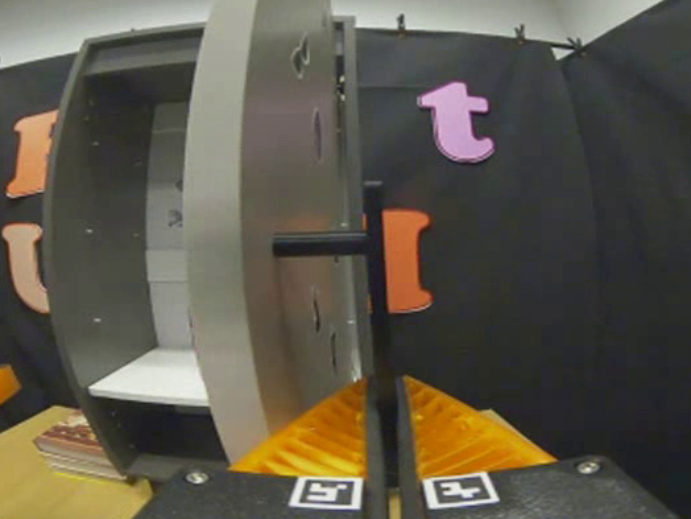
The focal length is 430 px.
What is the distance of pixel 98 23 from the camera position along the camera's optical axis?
1.140 m

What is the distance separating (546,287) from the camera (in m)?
1.145

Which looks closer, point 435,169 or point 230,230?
point 230,230

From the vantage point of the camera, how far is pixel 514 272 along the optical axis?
1.139m

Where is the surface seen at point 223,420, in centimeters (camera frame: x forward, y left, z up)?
(10.5, 3.4, -5.1)

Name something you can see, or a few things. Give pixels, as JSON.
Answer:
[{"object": "door handle", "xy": [373, 289]}]

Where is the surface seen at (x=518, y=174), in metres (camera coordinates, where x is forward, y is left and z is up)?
(1.139, -0.513, 0.277)

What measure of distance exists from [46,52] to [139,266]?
1197 millimetres

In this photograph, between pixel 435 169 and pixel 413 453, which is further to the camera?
pixel 435 169

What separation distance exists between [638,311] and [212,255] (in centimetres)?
124.2

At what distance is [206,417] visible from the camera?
2.950 ft

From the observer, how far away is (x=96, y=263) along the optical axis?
0.592 metres

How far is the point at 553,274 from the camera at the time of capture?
3.759ft

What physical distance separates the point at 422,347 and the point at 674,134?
96.9 cm

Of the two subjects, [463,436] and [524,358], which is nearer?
[463,436]

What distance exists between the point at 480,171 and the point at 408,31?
55.4 cm

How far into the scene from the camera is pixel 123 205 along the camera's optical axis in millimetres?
683

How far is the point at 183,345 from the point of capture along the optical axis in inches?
33.36
